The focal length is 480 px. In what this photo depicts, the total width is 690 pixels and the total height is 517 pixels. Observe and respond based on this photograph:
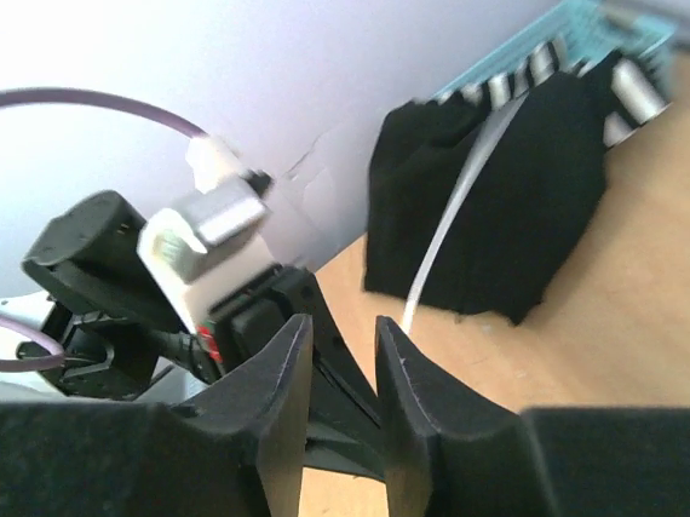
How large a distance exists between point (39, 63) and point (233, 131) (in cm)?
23.5

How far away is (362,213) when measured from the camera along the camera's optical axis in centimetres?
79.7

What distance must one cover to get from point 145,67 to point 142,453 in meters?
0.665

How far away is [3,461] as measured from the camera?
1.23 inches

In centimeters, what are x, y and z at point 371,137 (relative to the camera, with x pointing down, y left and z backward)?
(-18.5, -4.0, -73.0)

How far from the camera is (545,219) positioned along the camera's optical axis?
477 mm

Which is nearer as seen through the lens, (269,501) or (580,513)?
(580,513)

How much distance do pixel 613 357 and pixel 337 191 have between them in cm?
47.8

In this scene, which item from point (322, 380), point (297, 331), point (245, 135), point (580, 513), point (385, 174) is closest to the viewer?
point (580, 513)

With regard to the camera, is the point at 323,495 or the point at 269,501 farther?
the point at 323,495

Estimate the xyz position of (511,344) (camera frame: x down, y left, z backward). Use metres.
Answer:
(0.087, -0.168, -0.472)

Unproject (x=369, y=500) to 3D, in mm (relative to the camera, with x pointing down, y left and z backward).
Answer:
(241, -25, -465)

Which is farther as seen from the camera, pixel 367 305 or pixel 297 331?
pixel 367 305

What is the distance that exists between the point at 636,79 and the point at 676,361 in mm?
296

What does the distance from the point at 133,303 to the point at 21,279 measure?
1.885ft

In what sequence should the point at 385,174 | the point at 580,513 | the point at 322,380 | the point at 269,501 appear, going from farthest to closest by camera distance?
1. the point at 385,174
2. the point at 322,380
3. the point at 269,501
4. the point at 580,513

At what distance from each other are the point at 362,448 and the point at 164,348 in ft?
0.479

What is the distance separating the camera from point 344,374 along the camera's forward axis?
0.806 feet

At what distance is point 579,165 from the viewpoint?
0.474 meters

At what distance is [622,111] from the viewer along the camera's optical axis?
0.498 metres

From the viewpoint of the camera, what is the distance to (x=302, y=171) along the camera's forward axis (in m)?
0.732

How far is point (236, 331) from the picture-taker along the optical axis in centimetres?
22.2

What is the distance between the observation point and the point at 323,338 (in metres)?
0.249
